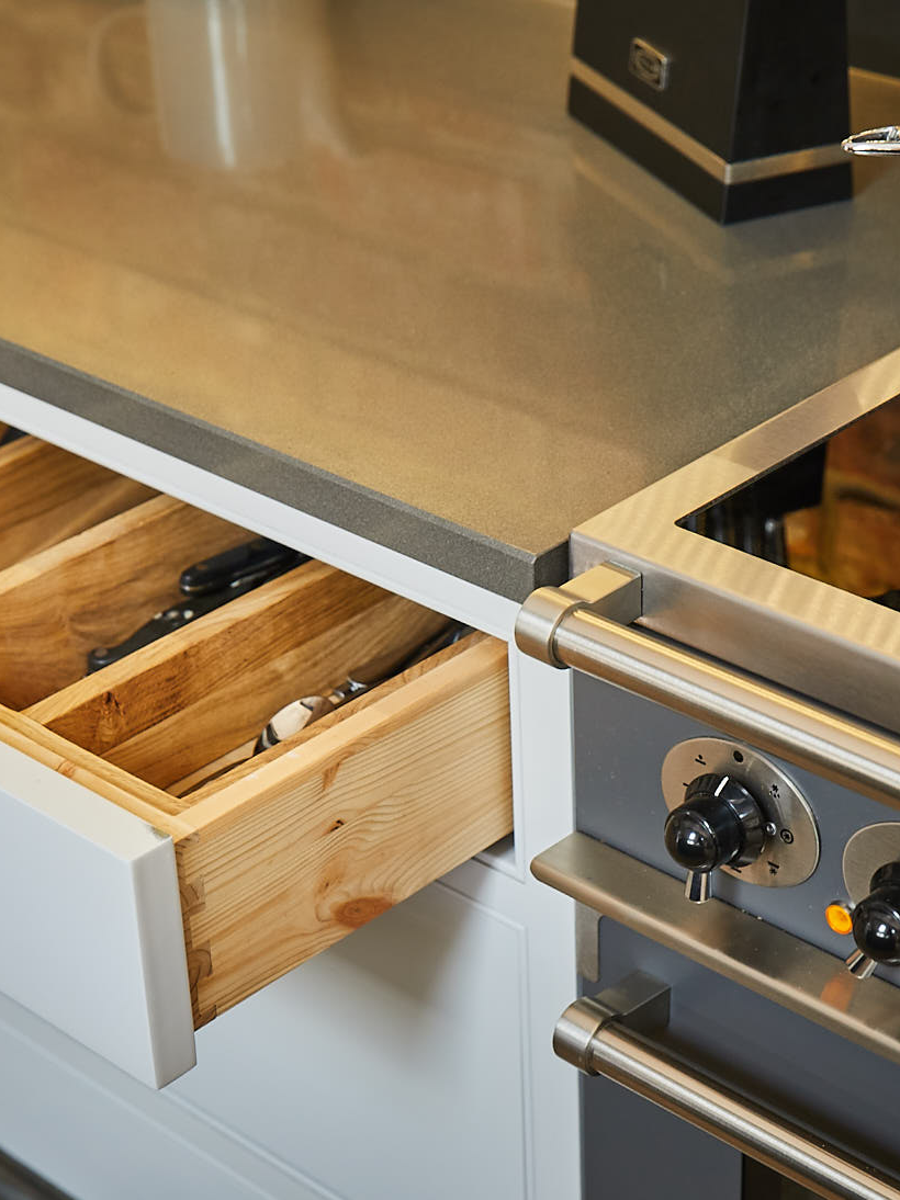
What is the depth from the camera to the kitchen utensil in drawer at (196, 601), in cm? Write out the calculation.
Edges: (86, 670), (306, 556)
True size across the line of sight: about 14.2 cm
Size in pixels = sqrt((306 - 86)^2 + (670 - 556)^2) = 248 px
Focal length: about 1850 px
Distance = focal length * true size / size in pixels = 1850 * 14.2 / 248 = 105.9 cm
